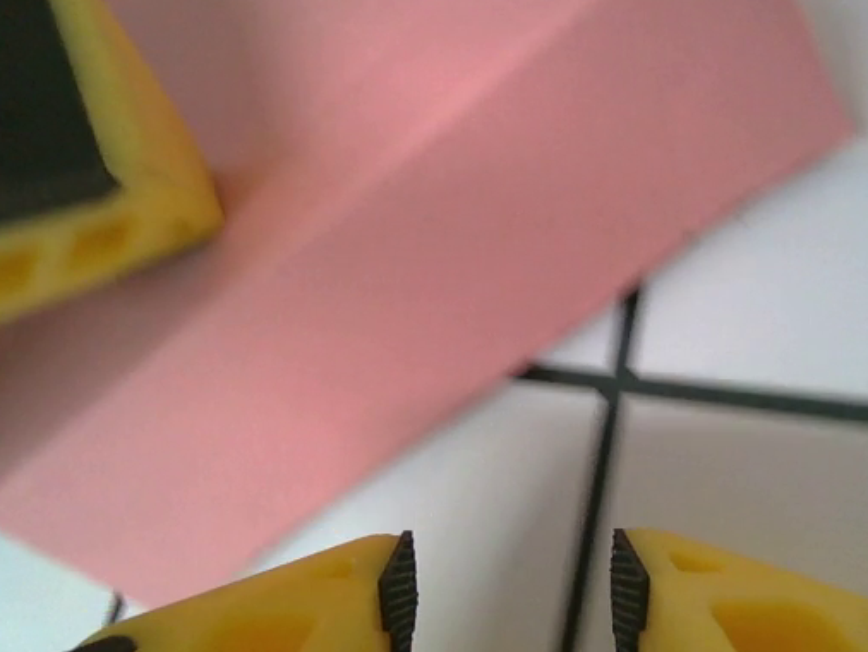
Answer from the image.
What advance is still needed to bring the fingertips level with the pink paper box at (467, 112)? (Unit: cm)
2
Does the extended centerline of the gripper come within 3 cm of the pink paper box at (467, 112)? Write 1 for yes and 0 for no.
0
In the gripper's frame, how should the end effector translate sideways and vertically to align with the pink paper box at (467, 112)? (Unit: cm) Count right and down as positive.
(-1, -6)
